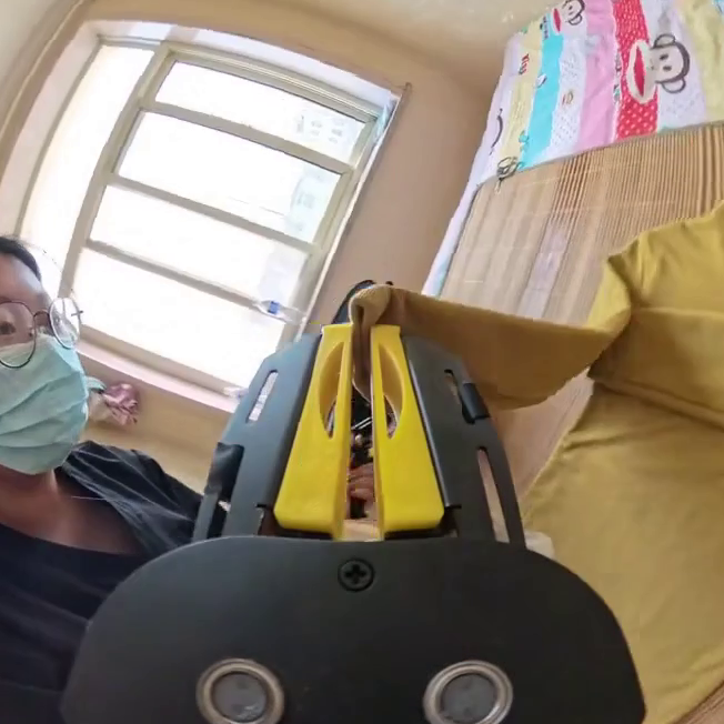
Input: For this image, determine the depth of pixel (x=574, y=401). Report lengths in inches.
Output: about 20.0in
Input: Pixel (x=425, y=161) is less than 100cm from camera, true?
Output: no
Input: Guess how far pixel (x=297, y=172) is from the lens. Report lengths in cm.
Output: about 166.8cm
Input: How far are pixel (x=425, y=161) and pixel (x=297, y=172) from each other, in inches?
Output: about 31.4in
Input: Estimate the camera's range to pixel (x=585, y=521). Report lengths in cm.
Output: about 40.1cm
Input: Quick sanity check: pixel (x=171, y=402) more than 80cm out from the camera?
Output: yes
